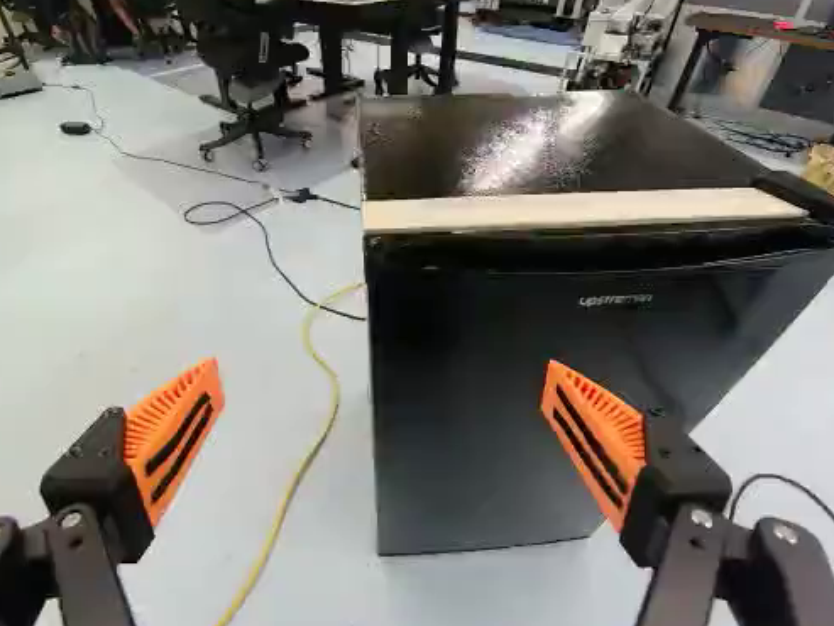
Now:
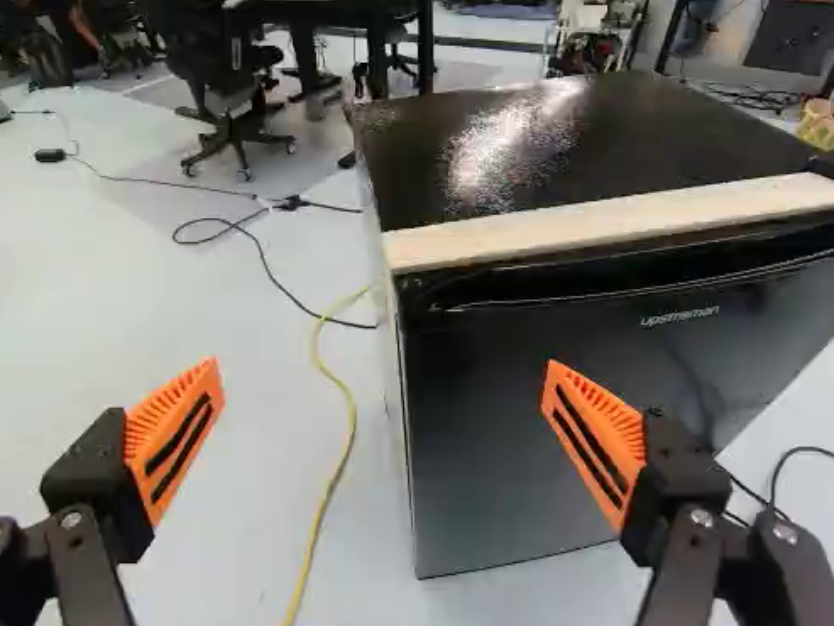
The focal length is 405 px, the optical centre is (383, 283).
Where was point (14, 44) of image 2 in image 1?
[52, 19]
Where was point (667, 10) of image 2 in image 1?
[687, 46]
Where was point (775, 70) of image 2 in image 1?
[789, 114]
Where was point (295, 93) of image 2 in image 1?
[317, 92]
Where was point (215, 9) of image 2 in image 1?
[249, 3]
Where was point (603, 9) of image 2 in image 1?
[624, 39]
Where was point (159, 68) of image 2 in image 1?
[189, 56]
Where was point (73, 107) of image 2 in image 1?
[102, 85]
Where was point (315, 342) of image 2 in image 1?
[309, 329]
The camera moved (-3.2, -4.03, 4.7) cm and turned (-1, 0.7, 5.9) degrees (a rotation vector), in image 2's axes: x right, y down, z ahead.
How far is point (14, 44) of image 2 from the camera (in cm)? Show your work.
In image 1: (52, 19)
Lens distortion: too large to triangulate
Estimated depth ≈ 442.5 cm
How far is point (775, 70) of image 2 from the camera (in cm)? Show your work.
In image 1: (789, 114)
Lens distortion: too large to triangulate
Estimated depth ≈ 244.0 cm
